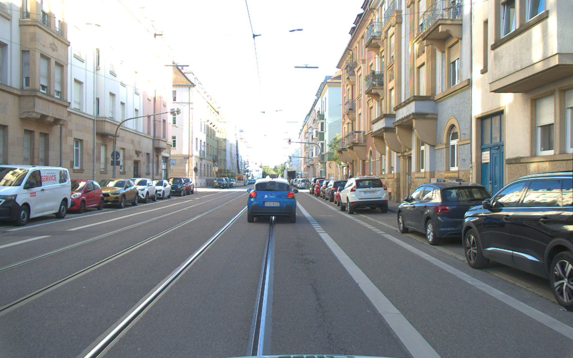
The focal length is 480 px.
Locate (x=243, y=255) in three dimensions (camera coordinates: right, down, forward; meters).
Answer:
(-0.96, 1.51, 9.66)

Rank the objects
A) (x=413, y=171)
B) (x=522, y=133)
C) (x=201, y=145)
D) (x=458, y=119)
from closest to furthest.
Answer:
(x=522, y=133) → (x=458, y=119) → (x=413, y=171) → (x=201, y=145)

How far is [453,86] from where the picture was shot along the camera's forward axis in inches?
802

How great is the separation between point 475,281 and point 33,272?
7085mm

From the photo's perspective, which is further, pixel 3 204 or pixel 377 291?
pixel 3 204

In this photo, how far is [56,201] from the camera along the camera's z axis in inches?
726

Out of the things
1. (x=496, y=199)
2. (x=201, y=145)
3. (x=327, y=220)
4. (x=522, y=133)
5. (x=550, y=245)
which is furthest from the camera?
(x=201, y=145)

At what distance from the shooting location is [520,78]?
12997mm

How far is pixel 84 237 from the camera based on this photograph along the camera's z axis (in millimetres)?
12670

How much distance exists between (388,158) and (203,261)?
80.5ft

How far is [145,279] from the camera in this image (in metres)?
7.28

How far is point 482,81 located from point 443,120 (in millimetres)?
4436

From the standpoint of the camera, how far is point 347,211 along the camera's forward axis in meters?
24.0

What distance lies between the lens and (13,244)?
37.6 ft

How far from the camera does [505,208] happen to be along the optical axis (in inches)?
302

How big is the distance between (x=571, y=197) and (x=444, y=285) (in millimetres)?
2105

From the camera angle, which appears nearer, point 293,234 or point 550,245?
point 550,245

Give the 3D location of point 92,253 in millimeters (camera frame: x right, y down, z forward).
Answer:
(-4065, 1516, 9853)

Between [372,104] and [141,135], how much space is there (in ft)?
68.4

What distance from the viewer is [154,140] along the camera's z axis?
48269 mm

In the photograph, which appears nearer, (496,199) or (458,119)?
(496,199)

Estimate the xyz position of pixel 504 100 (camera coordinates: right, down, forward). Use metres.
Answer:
(7.16, -2.43, 16.18)

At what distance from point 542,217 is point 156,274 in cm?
583
